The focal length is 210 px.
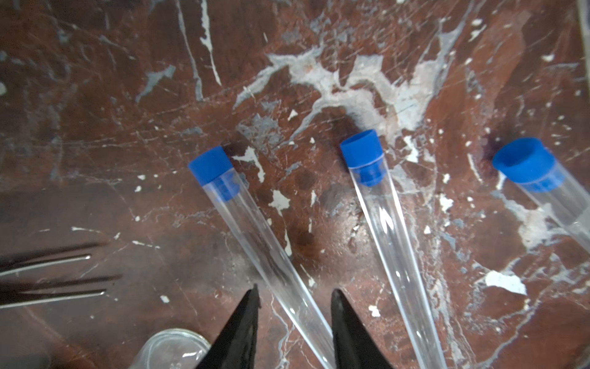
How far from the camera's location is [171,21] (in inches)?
3.24

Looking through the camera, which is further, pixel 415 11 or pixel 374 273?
pixel 374 273

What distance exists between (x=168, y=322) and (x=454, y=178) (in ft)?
0.552

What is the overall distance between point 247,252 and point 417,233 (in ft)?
0.290

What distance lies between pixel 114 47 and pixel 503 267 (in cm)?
21.2

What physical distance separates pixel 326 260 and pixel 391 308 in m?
0.048

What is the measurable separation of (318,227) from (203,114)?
0.073m

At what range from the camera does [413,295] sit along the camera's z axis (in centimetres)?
11.6

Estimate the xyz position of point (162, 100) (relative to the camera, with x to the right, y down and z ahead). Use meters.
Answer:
(-0.057, -0.034, 0.089)

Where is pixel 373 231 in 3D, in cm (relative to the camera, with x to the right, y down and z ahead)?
(4.1, 2.3, 10.6)

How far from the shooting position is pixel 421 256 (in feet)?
0.360

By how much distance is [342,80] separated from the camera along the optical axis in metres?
0.088

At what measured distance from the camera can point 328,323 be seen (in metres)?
0.120

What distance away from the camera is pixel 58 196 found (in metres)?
0.099

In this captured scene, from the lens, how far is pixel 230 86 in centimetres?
8.8

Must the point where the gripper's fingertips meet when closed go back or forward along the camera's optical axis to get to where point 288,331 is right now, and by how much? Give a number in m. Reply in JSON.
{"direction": "forward", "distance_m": 0.026}

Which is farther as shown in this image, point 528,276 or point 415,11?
point 528,276

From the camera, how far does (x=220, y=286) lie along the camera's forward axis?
0.369 feet

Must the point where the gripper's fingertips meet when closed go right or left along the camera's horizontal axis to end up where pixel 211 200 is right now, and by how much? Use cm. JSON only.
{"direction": "left", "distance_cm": 3.9}

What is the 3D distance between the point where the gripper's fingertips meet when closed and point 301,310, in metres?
0.029

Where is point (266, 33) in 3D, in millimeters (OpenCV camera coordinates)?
(-11, -57, 84)

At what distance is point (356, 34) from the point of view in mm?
84

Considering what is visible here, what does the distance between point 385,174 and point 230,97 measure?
0.077 m

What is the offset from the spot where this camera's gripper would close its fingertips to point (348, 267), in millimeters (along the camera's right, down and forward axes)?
(30, -9, 17)

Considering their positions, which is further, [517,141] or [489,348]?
[489,348]
